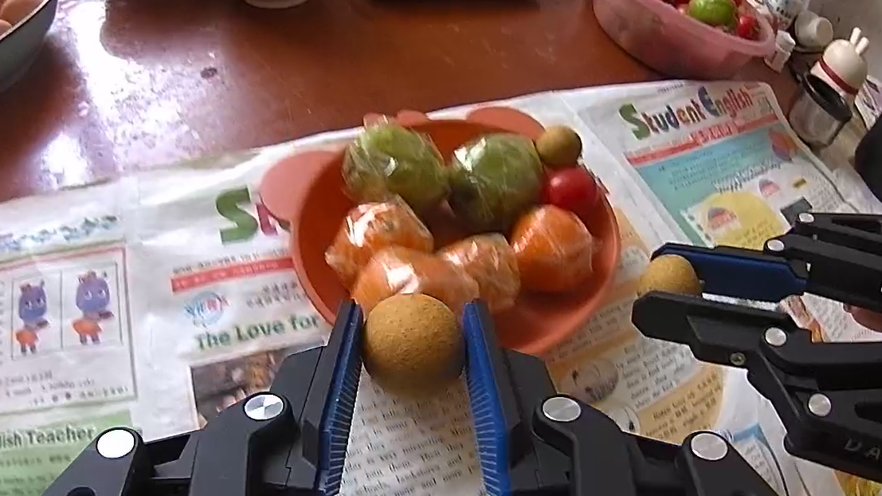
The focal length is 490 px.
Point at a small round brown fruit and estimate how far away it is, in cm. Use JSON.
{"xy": [413, 342], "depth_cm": 10.8}
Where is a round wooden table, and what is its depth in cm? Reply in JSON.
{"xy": [188, 89], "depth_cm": 29.8}
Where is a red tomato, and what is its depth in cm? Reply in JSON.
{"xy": [570, 189], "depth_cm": 23.1}
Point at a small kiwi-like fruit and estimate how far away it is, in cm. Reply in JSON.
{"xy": [558, 145], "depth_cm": 24.0}
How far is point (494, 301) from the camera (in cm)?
19.1
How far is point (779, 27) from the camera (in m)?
0.50
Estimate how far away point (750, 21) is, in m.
0.38
